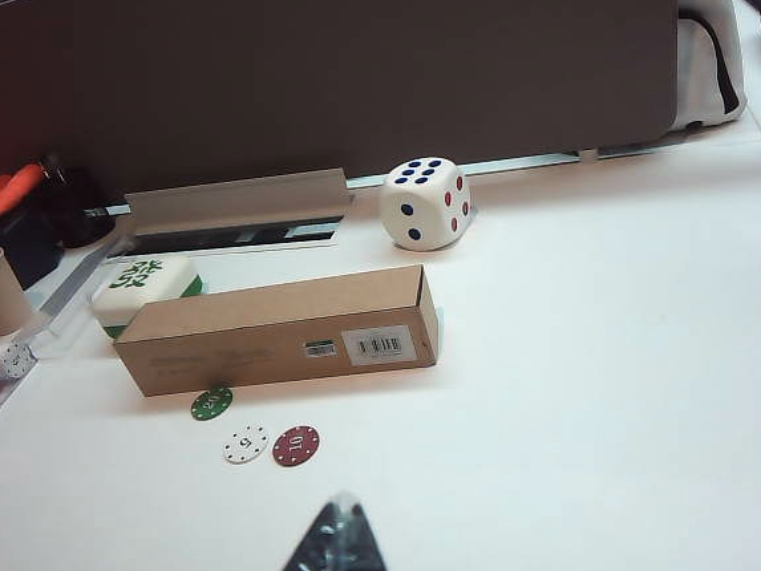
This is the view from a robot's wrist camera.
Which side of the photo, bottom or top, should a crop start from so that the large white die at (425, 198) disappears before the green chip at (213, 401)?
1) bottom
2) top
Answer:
2
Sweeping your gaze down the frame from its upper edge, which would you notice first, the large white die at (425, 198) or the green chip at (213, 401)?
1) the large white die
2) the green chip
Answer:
1
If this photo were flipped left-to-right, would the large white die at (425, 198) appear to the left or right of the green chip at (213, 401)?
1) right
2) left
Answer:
2
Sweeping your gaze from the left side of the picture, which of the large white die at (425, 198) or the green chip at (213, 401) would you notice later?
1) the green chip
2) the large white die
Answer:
2
